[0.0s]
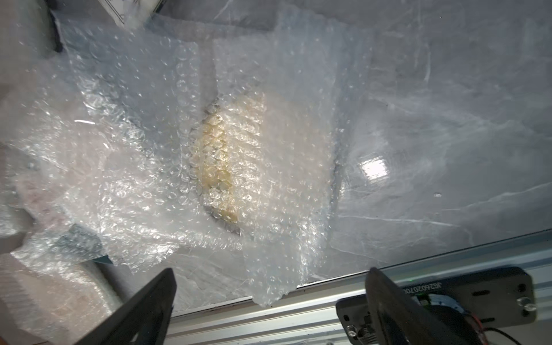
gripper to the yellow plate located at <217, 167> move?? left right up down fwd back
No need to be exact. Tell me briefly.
Approximately 5 cm left, 1 cm up and 10 cm forward.
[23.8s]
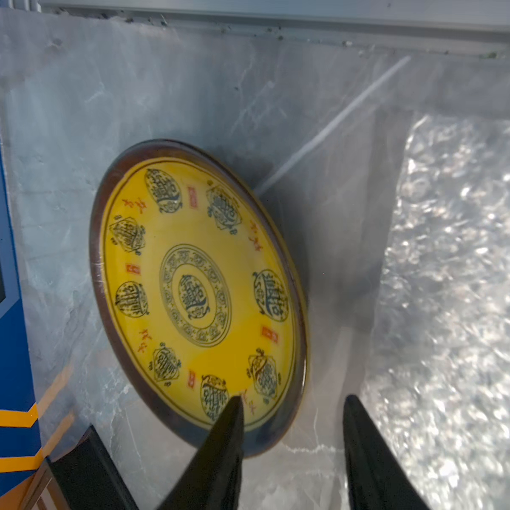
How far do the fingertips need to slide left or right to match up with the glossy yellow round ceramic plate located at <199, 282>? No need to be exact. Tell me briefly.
Should be 5 cm left.
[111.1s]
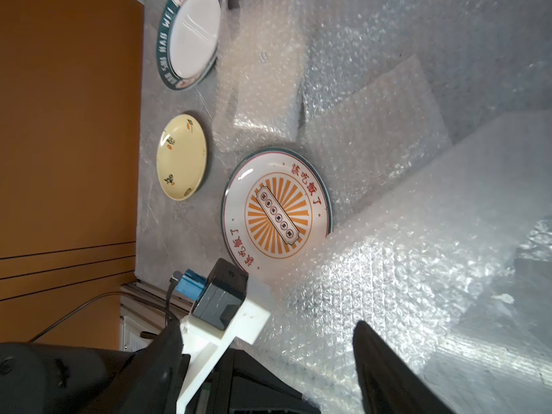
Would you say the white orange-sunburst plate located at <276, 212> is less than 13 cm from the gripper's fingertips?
No.
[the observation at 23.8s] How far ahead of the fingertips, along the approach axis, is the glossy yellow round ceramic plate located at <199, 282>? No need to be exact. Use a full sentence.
The glossy yellow round ceramic plate located at <199, 282> is 6 cm ahead.
